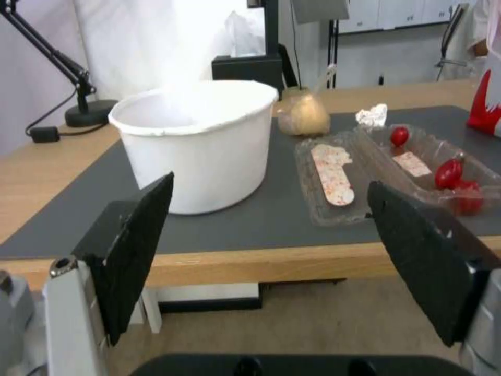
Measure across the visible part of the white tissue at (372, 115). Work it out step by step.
Real span ≈ 6.1 cm
Opposite edges: (355, 115), (386, 115)
Span in pixels = 386 − 355 = 31 px
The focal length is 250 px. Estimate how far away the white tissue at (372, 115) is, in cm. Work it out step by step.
Depth = focal length × real span ÷ span in pixels = 250 × 6.1 ÷ 31 = 49.2 cm
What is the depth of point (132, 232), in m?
0.088
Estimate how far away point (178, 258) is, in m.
0.260
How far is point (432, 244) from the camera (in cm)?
8.5
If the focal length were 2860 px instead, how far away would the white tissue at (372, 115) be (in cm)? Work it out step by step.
Depth = focal length × real span ÷ span in pixels = 2860 × 6.1 ÷ 31 = 562.8 cm
